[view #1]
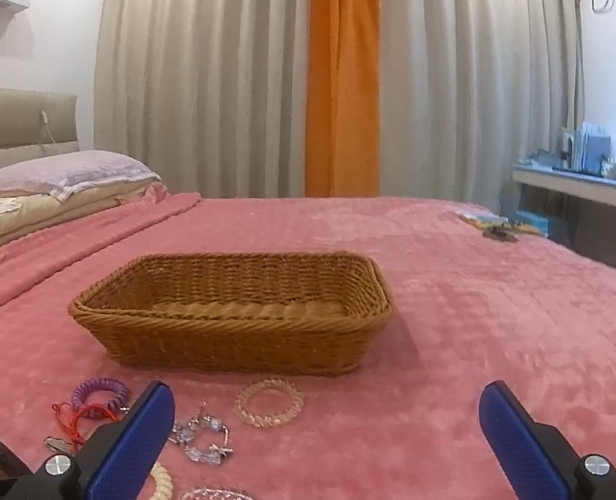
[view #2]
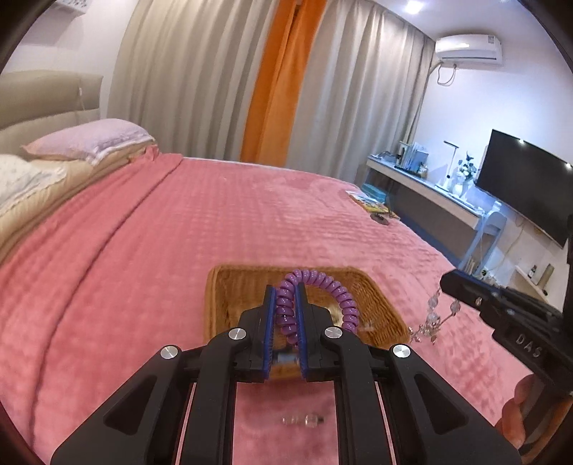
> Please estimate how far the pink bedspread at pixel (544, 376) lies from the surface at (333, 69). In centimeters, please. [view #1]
201.2
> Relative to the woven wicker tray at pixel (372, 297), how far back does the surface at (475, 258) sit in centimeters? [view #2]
87.2
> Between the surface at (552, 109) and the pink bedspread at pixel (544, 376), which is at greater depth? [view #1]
surface at (552, 109)
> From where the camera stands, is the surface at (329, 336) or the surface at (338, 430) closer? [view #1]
surface at (338, 430)
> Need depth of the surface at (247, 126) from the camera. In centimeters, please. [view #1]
203.7
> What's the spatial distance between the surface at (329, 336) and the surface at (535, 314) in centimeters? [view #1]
29.5
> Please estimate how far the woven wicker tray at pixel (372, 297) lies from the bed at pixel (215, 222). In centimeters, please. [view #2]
43.5
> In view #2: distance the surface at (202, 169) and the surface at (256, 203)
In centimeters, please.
48.6
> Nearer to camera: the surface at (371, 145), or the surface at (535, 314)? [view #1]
surface at (535, 314)
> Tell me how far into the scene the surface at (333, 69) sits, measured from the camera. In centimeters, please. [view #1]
193.1
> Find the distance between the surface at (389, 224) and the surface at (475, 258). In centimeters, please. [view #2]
108.2
